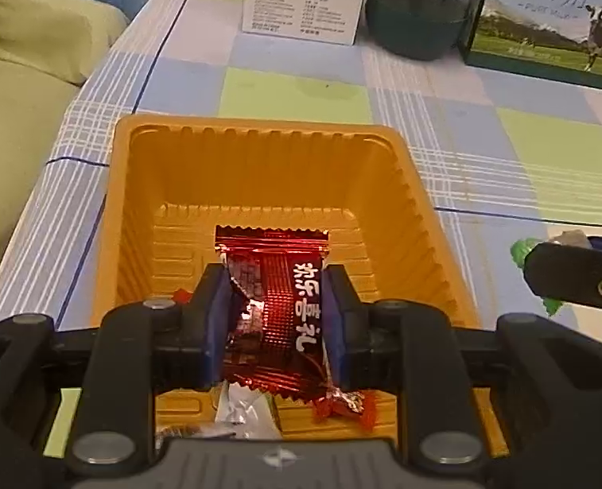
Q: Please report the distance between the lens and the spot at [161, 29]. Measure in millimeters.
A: 619 millimeters
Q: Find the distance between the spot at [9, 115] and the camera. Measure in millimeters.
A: 968 millimeters
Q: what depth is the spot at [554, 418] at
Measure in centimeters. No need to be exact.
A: 7 centimeters
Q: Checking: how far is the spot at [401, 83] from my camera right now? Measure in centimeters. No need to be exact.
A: 62 centimeters
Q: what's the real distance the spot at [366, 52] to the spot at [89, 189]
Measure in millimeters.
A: 366 millimeters
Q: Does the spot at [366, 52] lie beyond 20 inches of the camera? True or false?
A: true
